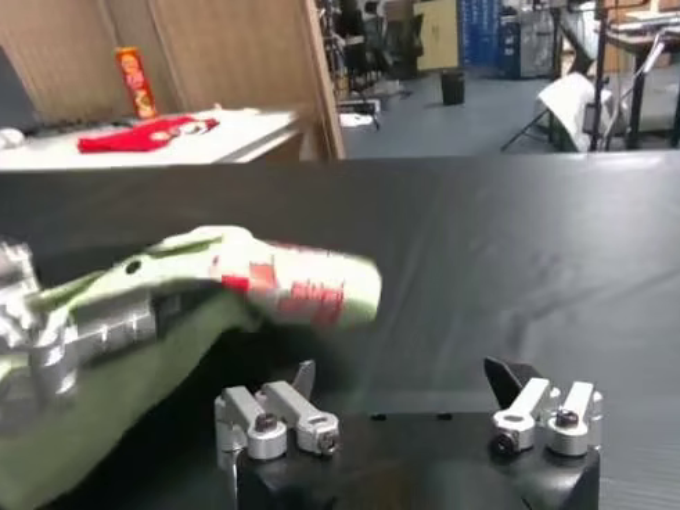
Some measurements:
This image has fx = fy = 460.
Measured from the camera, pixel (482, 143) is 137.7 in away.
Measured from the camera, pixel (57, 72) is 69.5 in away.
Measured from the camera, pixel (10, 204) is 31.0 in away.
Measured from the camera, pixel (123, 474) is 9.8 in away.
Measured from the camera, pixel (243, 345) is 13.1 in away.
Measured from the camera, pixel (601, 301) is 11.8 in away.
